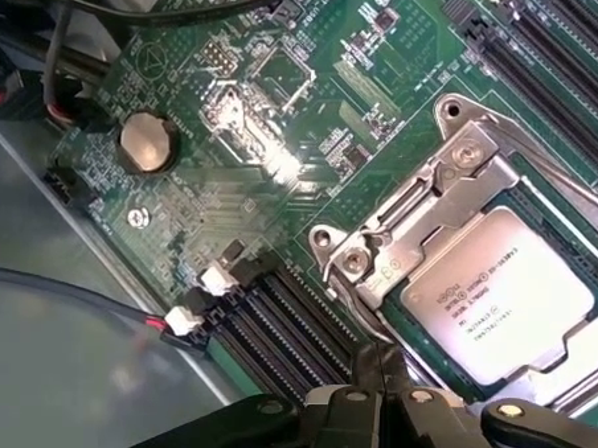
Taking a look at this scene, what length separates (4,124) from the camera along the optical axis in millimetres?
205

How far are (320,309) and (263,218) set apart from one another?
0.117 ft

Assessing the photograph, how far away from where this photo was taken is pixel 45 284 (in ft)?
0.542

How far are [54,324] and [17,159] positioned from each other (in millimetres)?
74

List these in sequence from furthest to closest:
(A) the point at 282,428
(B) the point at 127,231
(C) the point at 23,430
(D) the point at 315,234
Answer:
(B) the point at 127,231
(D) the point at 315,234
(C) the point at 23,430
(A) the point at 282,428

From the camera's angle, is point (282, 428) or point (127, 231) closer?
point (282, 428)

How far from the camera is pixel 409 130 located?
15.4 cm

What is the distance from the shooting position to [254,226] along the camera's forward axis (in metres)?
0.177

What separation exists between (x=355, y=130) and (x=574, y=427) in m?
0.100

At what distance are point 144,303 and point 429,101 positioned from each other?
12.0cm

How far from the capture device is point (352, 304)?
0.165 meters

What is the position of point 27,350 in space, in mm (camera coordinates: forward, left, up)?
(149, 75, -35)

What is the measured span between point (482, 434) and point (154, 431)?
0.325 feet

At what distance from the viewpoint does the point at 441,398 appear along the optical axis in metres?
0.112

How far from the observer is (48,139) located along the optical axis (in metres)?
0.211

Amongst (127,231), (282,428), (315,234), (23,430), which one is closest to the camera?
(282,428)

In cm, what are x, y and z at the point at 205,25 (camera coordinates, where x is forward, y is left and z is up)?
(17.3, 3.0, 6.5)

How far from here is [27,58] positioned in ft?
0.717

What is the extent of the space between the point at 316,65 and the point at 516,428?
115 mm

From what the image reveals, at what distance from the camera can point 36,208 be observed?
0.621 feet

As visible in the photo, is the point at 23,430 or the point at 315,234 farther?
the point at 315,234

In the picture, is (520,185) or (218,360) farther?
(218,360)

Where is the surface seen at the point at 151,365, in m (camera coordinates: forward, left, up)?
(0.174, 0.048, -0.046)
